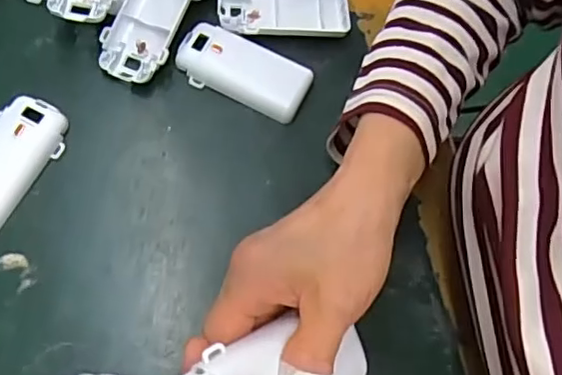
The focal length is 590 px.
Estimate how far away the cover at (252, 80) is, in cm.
40.7
